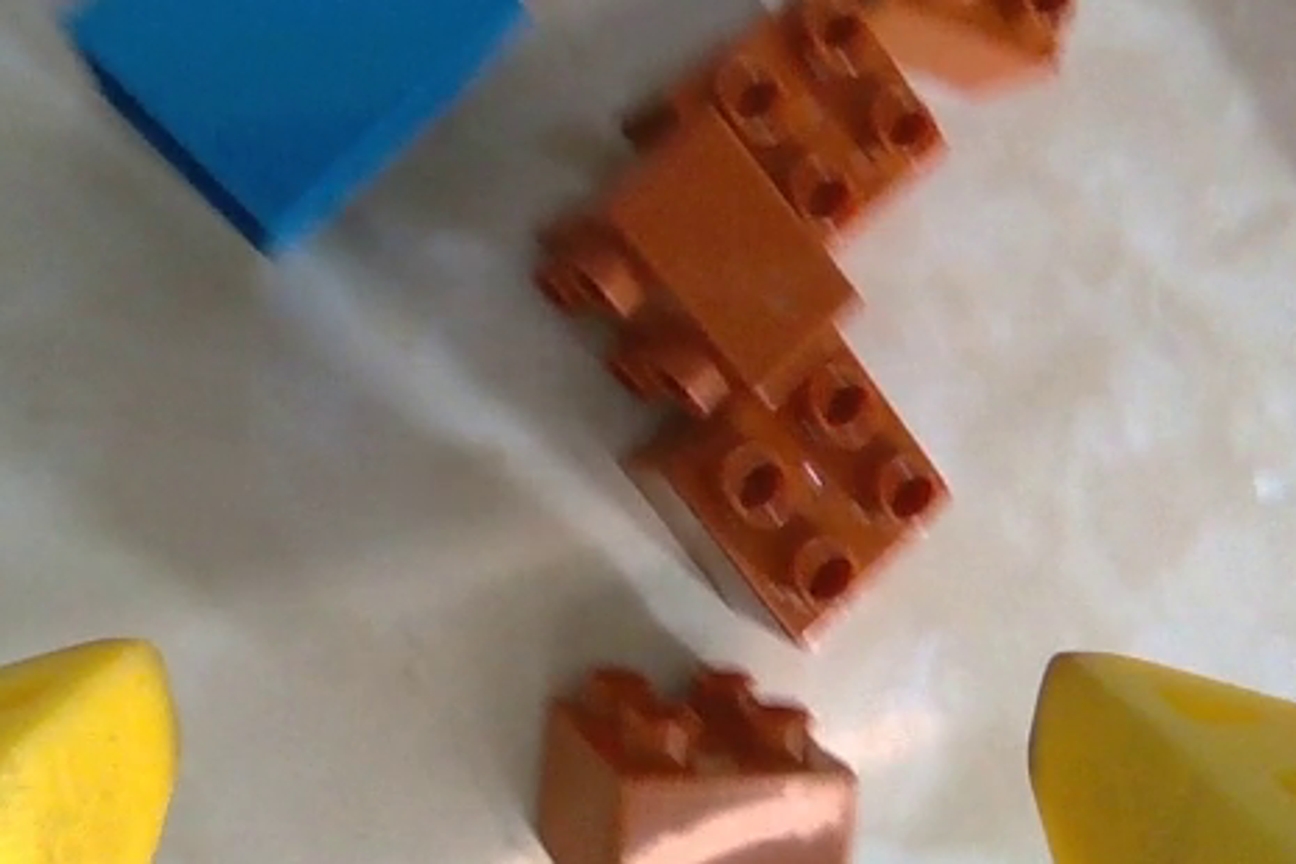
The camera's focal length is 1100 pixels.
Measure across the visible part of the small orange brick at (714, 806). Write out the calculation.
Actual size: about 4.3 cm
Edges: (536, 806), (857, 806)
Size in the image = 857 - 536 = 321 px
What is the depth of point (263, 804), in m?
0.14
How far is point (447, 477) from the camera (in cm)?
15.2
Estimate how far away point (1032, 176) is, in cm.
18.4
